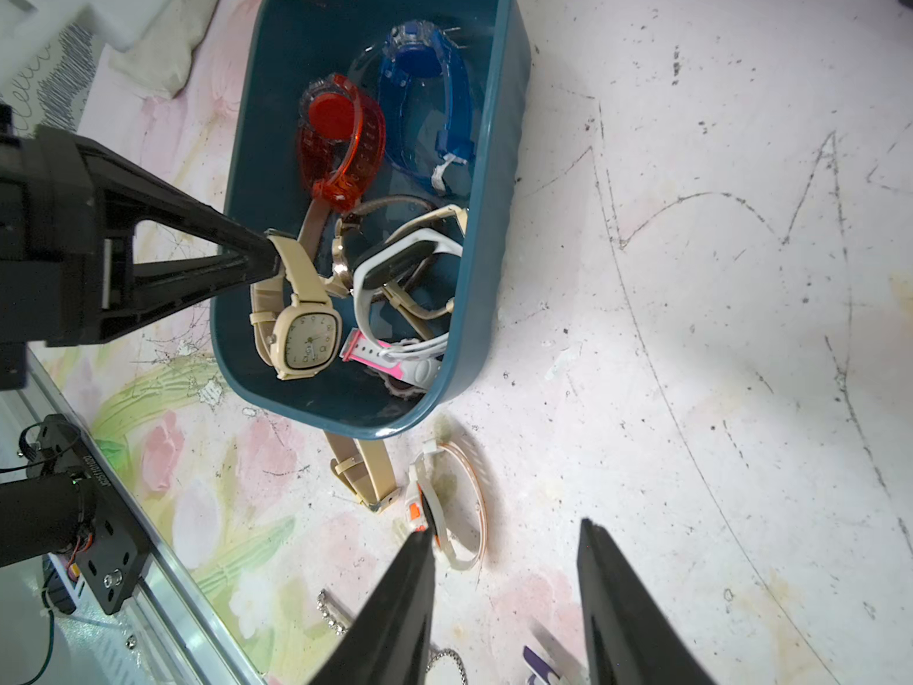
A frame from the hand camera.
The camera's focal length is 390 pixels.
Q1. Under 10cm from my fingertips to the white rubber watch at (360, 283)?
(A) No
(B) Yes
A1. (A) No

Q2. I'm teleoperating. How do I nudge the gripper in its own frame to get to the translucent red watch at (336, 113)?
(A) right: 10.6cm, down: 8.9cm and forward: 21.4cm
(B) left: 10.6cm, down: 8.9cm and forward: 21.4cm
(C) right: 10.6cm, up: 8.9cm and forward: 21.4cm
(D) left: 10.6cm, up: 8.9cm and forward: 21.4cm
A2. (D) left: 10.6cm, up: 8.9cm and forward: 21.4cm

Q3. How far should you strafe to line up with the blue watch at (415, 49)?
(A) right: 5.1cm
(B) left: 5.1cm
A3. (B) left: 5.1cm

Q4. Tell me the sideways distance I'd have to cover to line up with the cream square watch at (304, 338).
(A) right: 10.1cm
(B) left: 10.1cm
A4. (B) left: 10.1cm

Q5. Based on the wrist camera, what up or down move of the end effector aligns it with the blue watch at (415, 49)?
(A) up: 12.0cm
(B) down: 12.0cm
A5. (A) up: 12.0cm

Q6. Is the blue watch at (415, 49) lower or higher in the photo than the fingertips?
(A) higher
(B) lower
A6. (A) higher

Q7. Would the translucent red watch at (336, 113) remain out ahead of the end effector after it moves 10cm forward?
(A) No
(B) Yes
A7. (B) Yes

